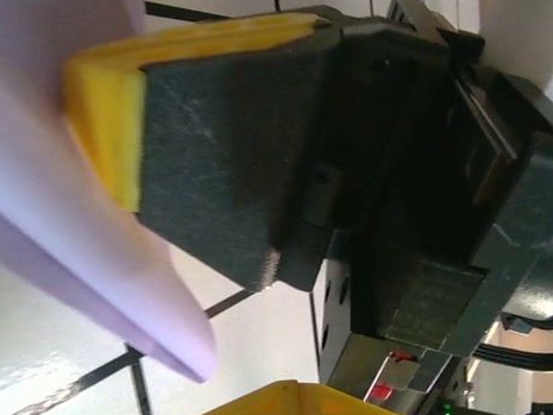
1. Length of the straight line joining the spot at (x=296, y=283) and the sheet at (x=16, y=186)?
In the real scene, the spot at (x=296, y=283) and the sheet at (x=16, y=186) are separated by 7.1 centimetres, point to point.
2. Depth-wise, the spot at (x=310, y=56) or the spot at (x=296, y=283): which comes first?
Out of the spot at (x=310, y=56) and the spot at (x=296, y=283), closest to the camera is the spot at (x=310, y=56).
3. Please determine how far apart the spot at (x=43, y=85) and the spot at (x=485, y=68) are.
The 3D distance between the spot at (x=43, y=85) and the spot at (x=485, y=68) comes to 10.2 centimetres.
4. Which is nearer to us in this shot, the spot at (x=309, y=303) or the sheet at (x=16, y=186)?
From the camera's viewpoint, the closer of the spot at (x=309, y=303) and the sheet at (x=16, y=186) is the sheet at (x=16, y=186).
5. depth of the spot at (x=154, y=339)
The depth of the spot at (x=154, y=339) is 14.4 centimetres.
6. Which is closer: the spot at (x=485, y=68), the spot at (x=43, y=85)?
Of the spot at (x=43, y=85) and the spot at (x=485, y=68), the one nearer the lens is the spot at (x=485, y=68).
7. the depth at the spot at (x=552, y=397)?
Along the camera's viewing axis, the spot at (x=552, y=397) is 59.6 centimetres out.
